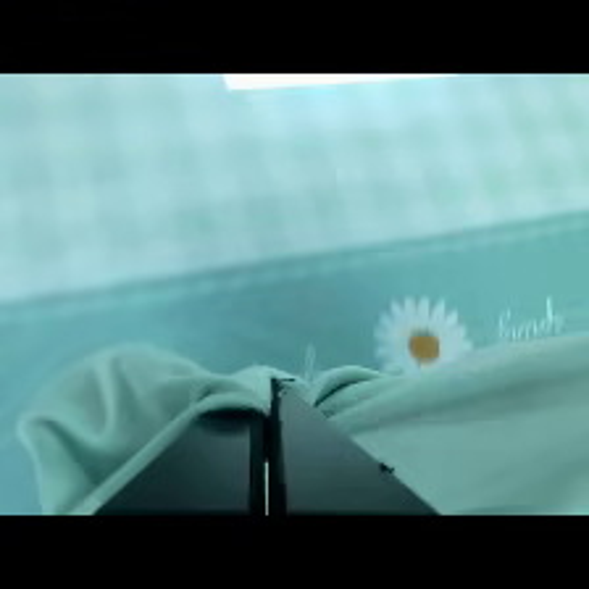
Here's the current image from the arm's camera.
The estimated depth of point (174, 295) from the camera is 62.9 cm.
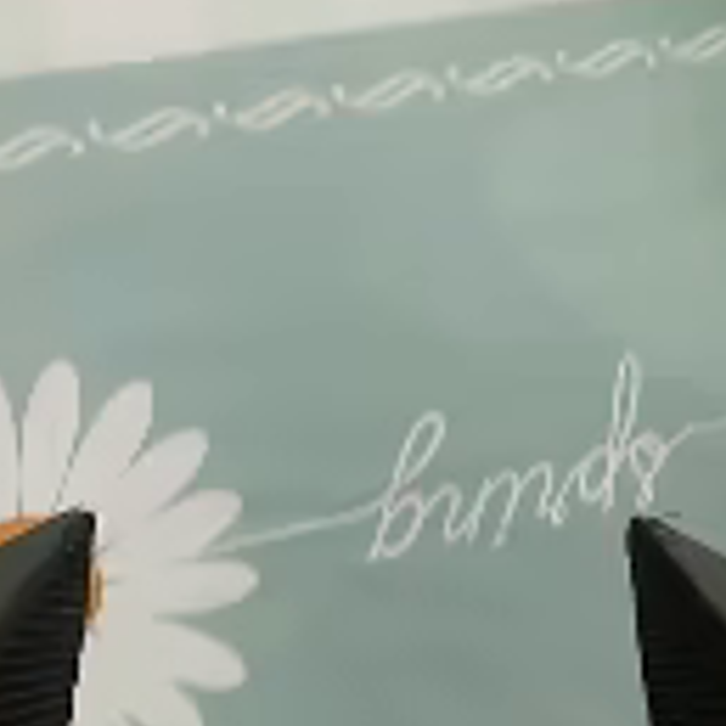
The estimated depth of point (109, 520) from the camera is 35.6 cm.
